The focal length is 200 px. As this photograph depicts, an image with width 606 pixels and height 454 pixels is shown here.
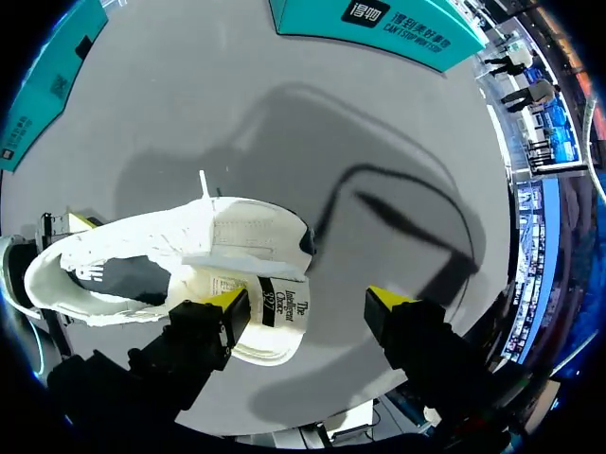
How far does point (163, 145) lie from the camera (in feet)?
0.54

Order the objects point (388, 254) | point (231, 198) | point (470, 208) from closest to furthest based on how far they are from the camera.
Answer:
1. point (231, 198)
2. point (388, 254)
3. point (470, 208)

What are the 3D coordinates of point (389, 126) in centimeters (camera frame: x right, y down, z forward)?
(11.2, -12.4, 23.7)

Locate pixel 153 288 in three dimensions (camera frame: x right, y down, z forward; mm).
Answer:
(-162, 74, 157)

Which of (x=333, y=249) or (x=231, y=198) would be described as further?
(x=333, y=249)

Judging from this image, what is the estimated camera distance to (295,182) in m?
0.20

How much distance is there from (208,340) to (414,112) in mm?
353

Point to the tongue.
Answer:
[287, 311]

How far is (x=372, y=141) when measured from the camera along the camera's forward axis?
0.23 meters

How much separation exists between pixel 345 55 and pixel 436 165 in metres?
0.22

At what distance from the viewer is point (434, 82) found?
27.3 cm

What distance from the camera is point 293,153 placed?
0.666ft

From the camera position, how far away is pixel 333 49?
215mm

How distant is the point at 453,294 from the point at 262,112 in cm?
42.1

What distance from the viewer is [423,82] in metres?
0.26

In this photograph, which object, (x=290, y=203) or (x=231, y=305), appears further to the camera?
(x=290, y=203)

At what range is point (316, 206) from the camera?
0.690 ft

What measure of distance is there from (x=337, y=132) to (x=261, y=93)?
100 millimetres
